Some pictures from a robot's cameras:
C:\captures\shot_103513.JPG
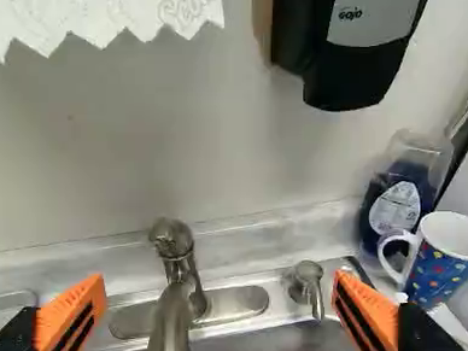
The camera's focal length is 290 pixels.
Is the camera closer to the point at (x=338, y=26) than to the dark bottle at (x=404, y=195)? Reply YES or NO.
YES

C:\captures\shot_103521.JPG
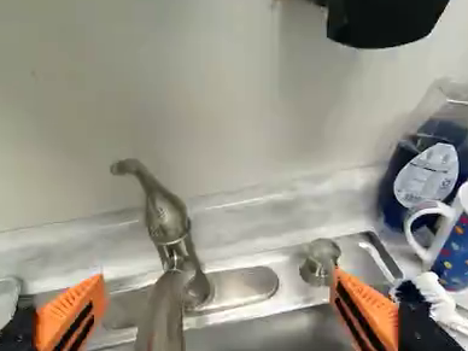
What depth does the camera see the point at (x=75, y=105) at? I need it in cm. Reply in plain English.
Looks like 31.2cm.

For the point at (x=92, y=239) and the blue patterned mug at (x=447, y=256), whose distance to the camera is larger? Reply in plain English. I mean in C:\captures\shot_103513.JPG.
The point at (x=92, y=239).

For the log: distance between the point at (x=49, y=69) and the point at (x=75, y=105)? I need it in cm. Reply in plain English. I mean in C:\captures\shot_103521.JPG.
Looks like 4.0cm.

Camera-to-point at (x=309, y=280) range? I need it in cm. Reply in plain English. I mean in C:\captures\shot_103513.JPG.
Maybe 43.7cm.

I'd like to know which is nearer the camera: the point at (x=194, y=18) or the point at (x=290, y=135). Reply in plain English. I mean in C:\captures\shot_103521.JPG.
It looks like the point at (x=194, y=18) is nearer.

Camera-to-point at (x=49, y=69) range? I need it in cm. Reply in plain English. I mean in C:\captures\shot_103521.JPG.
28.5cm from the camera.

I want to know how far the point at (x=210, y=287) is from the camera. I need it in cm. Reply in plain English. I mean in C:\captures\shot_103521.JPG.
40.7cm.

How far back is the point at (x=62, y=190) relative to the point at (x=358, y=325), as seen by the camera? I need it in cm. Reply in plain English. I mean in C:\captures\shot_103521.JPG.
Close to 23.1cm.

